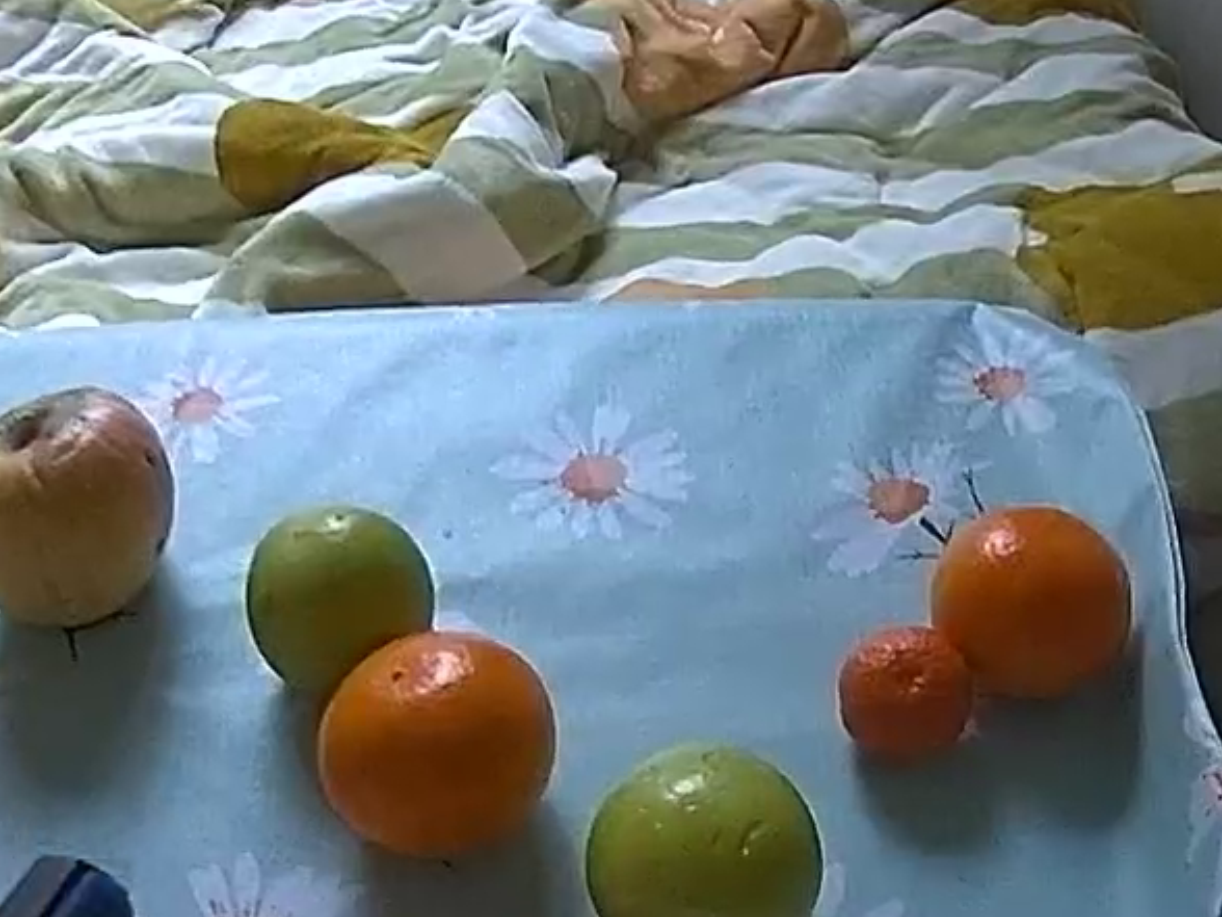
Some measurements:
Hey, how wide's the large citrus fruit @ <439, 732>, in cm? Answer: 6
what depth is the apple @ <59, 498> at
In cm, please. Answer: 34
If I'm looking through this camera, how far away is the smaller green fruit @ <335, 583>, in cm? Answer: 34
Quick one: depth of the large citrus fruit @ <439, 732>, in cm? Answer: 30
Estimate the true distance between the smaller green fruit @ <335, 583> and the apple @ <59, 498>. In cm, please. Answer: 9
